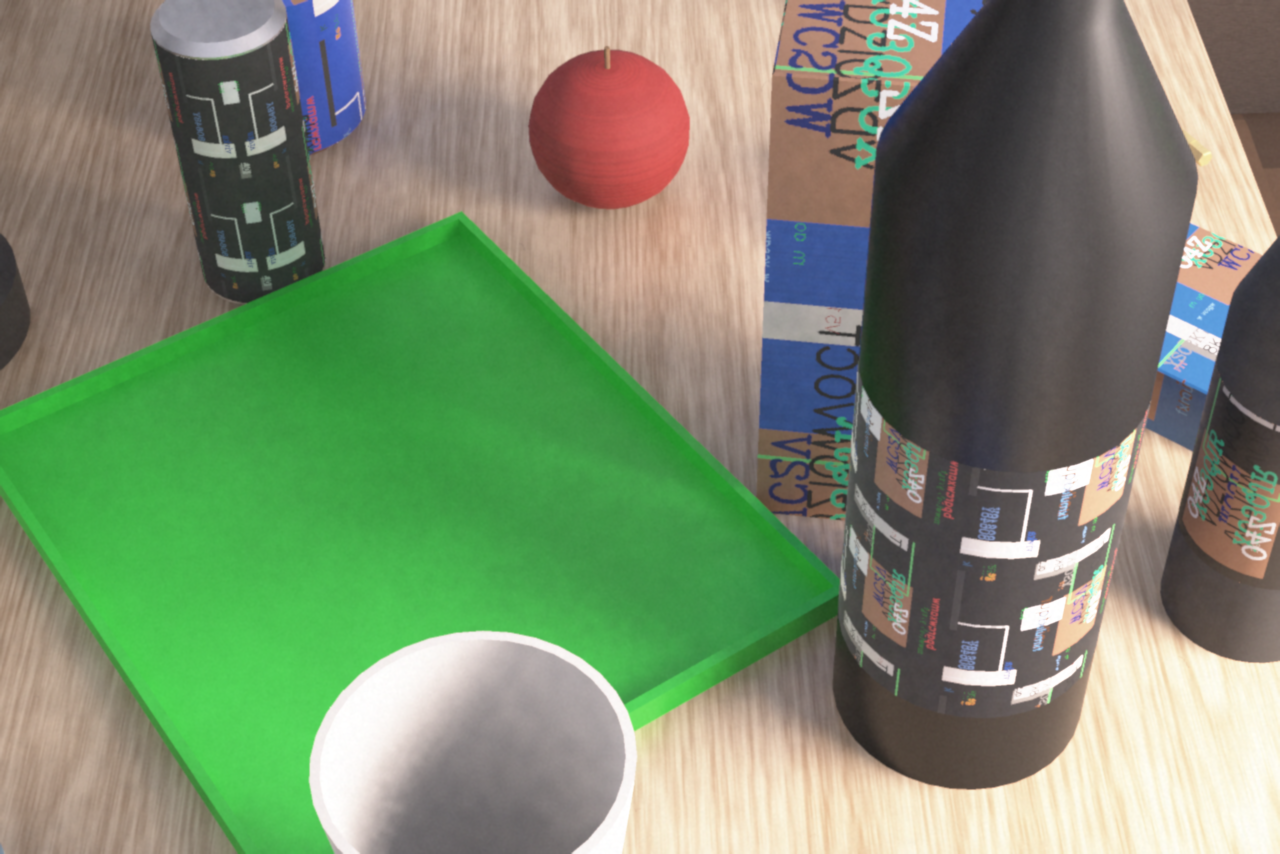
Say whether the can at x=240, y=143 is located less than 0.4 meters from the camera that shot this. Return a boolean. False
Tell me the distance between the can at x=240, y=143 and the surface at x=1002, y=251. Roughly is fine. 0.38 meters.
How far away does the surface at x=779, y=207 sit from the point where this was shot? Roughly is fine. 0.69 meters.
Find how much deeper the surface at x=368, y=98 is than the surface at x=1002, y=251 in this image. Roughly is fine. 0.45 meters.
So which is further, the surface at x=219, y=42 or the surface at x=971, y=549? The surface at x=219, y=42.
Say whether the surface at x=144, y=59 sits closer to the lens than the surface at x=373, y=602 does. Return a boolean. False
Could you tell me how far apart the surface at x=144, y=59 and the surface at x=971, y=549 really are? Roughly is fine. 0.57 meters.
